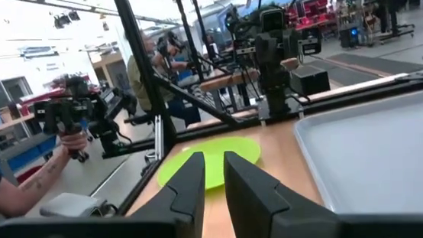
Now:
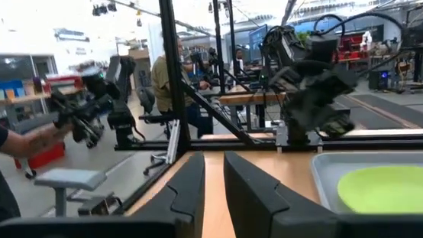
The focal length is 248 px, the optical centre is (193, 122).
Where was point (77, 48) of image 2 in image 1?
[47, 64]
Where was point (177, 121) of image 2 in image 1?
[158, 116]
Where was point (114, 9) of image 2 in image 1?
[77, 17]
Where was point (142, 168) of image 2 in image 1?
[138, 171]
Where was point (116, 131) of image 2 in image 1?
[100, 139]
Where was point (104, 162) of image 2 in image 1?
[100, 174]
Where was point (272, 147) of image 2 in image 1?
[255, 122]
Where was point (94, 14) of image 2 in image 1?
[57, 26]
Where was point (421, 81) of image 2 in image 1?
[389, 31]
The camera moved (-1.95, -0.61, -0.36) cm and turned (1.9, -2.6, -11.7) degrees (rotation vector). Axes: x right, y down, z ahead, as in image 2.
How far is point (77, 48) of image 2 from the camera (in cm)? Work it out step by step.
Match in image 1: (47, 64)
Lens distortion: small
Without the rotation = (47, 64) rotated by (-1.9, 2.6, 11.7) degrees = (76, 48)
Parallax in x = 76 - 77 = -1 px, too small to triangulate
Estimated depth ≈ 474.3 cm
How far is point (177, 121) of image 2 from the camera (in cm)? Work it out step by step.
Match in image 1: (158, 116)
Lens distortion: small
Without the rotation = (158, 116) rotated by (-1.9, 2.6, 11.7) degrees = (170, 118)
Parallax in x = 170 - 177 = -7 px, too small to triangulate
Estimated depth ≈ 80.4 cm
